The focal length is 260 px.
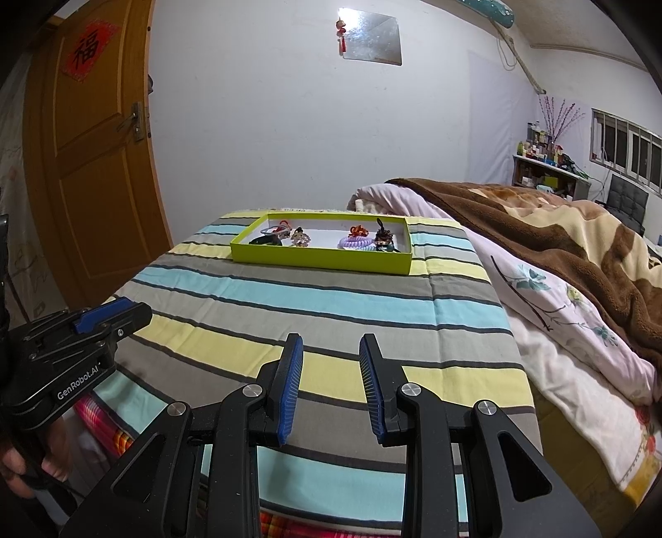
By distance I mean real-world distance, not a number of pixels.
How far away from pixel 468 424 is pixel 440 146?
1.884m

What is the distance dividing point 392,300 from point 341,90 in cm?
139.5

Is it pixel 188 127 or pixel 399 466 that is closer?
pixel 399 466

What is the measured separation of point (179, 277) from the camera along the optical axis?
36.3 centimetres

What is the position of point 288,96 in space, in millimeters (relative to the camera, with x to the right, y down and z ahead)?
(-222, -984, 1115)

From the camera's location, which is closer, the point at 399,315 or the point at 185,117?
the point at 399,315

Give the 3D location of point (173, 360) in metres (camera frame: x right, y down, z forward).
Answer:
(-0.164, 0.087, 0.221)

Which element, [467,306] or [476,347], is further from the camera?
[467,306]

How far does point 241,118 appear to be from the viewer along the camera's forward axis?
43.72 inches

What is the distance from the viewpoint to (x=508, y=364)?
0.198 meters

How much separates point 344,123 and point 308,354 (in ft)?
4.662

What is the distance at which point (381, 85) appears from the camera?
3.911ft

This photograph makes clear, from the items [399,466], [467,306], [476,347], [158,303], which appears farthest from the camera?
[158,303]

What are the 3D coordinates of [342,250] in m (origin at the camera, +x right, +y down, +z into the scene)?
(0.018, -0.037, 0.347)

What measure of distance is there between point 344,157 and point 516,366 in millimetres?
1439

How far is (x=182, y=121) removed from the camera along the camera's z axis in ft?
3.315

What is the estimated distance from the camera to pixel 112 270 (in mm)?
1009

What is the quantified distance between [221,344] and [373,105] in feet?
5.049

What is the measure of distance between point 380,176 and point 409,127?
0.400 metres

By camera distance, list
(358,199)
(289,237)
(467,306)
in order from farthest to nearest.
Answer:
1. (358,199)
2. (289,237)
3. (467,306)

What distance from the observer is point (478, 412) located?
62 millimetres

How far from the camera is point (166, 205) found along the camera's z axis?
121.9 centimetres

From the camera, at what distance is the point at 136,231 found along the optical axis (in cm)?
94.3
